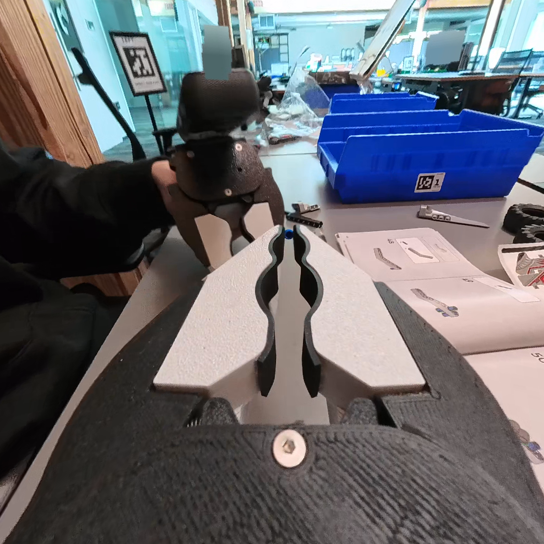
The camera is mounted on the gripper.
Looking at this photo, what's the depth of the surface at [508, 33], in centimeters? 430.6
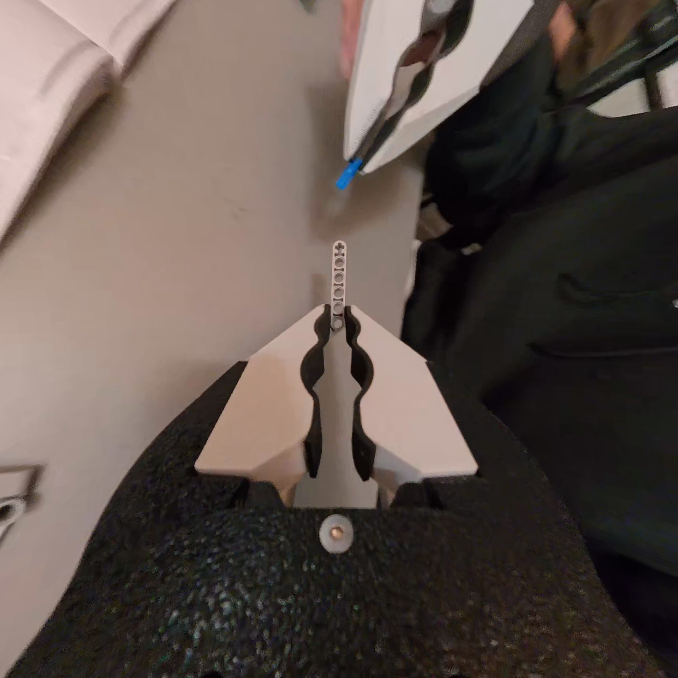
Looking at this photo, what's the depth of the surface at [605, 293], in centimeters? 23.7
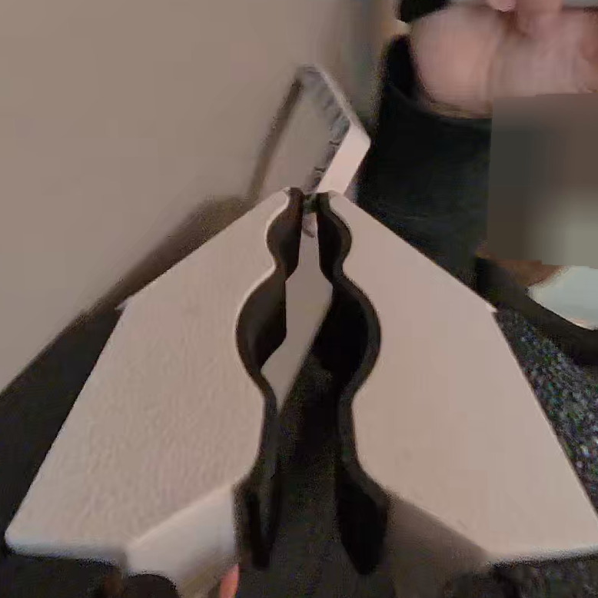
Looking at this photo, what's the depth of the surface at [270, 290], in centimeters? 10.3
